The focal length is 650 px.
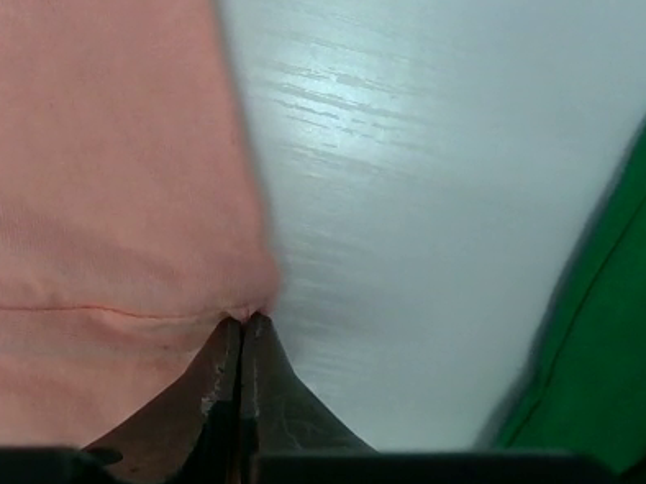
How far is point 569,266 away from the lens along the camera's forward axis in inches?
6.34

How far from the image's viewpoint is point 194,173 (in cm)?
13.9

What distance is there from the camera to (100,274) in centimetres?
14.3

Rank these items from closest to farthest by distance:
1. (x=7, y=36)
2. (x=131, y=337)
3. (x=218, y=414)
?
(x=218, y=414) < (x=7, y=36) < (x=131, y=337)

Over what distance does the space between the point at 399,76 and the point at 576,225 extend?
0.185 ft

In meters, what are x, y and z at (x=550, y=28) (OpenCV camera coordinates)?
(0.049, -0.046, 0.145)

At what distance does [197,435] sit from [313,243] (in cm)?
7.4

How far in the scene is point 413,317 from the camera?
0.16m

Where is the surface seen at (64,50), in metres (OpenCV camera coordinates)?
(-0.053, -0.040, 0.130)

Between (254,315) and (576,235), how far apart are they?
7.9 cm

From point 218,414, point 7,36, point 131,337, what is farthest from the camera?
point 131,337

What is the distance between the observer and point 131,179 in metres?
0.14

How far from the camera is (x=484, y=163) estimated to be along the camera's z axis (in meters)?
0.15

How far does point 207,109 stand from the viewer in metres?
0.14

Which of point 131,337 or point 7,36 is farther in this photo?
point 131,337

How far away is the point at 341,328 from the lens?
15.7cm

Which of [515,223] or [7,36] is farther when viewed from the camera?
[515,223]

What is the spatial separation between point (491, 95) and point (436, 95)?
0.01m

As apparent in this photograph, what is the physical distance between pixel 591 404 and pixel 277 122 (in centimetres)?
9.9

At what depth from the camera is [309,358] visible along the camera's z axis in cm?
15.8

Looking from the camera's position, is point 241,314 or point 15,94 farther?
point 241,314

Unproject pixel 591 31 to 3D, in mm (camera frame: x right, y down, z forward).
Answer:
(59, -46, 147)

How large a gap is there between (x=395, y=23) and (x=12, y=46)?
80 mm
